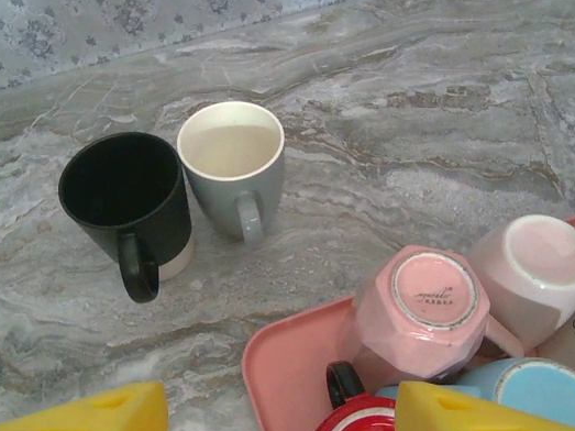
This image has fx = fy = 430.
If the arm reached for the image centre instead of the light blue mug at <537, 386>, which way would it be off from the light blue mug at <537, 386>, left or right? left
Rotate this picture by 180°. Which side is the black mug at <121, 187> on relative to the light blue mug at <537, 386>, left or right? right
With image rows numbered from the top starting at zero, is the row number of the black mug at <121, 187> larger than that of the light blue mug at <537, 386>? no
